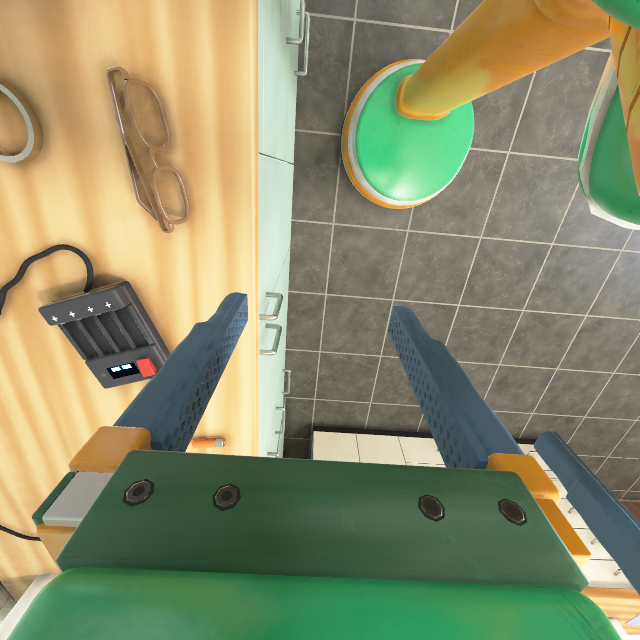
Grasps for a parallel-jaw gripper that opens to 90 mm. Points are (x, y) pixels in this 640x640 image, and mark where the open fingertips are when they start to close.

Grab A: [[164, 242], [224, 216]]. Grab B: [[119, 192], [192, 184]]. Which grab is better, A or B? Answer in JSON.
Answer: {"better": "B", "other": "off_balance"}

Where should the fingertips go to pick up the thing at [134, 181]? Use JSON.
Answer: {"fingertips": [[123, 161], [183, 158]]}

